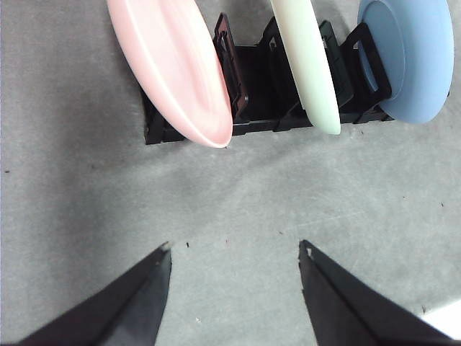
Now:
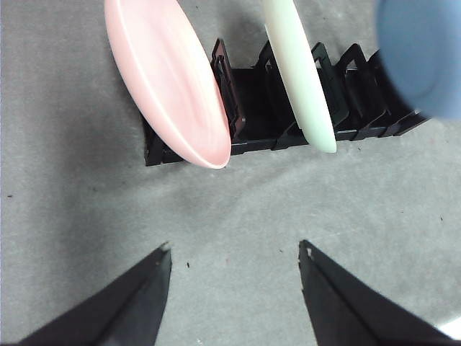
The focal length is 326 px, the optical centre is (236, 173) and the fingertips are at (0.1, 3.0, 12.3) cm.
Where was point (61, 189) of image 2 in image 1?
[59, 165]
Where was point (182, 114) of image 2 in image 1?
[183, 91]
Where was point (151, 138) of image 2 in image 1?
[151, 115]
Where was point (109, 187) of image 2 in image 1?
[108, 165]
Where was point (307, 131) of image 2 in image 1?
[311, 112]
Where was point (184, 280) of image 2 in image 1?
[183, 259]
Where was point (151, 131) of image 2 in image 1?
[151, 107]
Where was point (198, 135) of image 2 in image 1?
[199, 113]
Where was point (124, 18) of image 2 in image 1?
out of view
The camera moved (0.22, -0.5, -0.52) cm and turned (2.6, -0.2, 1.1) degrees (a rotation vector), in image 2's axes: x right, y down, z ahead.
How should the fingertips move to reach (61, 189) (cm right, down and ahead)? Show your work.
In image 1: (59, 165)
Lens distortion: small
Without the rotation = (59, 165) rotated by (-2.6, 0.2, -1.1) degrees = (60, 183)
Parallax in y = 183 - 189 = -6 px, too small to triangulate
Estimated depth ≈ 32.6 cm
Right of the camera ≈ -17.3 cm
Down from the camera ≈ 1.6 cm
Offset = (right, down, depth) - fingertips = (-17.3, 1.6, 32.6) - (0.1, 3.0, 12.3) = (-17.4, -1.4, 20.3) cm
Would closing now pinch that exact spot? no
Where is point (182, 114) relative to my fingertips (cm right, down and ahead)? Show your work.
In image 1: (183, 91)
Lens distortion: small
Without the rotation = (183, 91) rotated by (-2.6, 0.2, -1.1) degrees = (183, 108)
Parallax in y = 108 - 114 = -6 px, too small to triangulate
Estimated depth ≈ 32.7 cm
Right of the camera ≈ -5.3 cm
Down from the camera ≈ -5.8 cm
Offset = (right, down, depth) - fingertips = (-5.3, -5.8, 32.7) - (0.1, 3.0, 12.3) = (-5.4, -8.8, 20.4) cm
Would closing now pinch that exact spot? no
